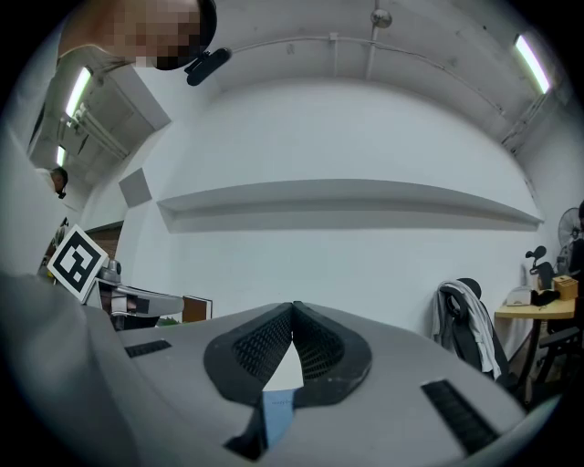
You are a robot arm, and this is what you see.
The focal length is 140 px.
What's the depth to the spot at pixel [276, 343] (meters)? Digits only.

0.081

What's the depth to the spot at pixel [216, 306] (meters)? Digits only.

0.547

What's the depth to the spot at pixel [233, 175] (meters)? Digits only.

0.552

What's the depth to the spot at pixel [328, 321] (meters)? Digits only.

0.073

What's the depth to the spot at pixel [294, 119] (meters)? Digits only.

0.634

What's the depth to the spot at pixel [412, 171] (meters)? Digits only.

0.463

